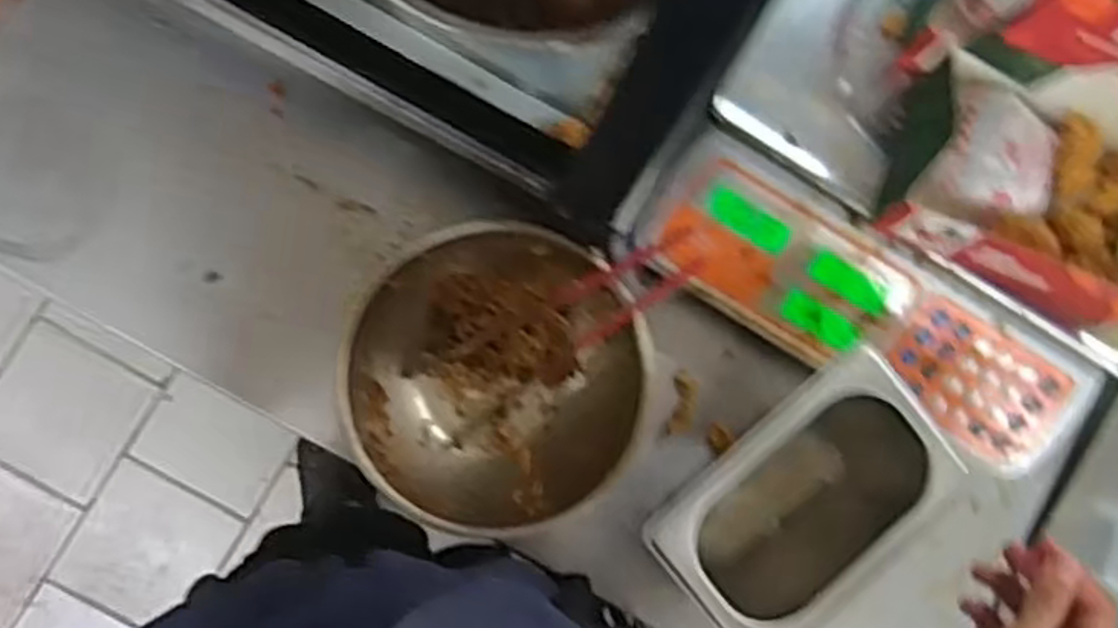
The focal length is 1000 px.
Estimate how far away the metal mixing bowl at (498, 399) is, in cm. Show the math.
Endpoints: (498, 221), (498, 541)
Real span ≈ 21.1 cm
Apparent span = 541 − 221 = 320 px
Depth = focal length × real span / apparent span = 1000 × 21.1 / 320 = 65.9 cm
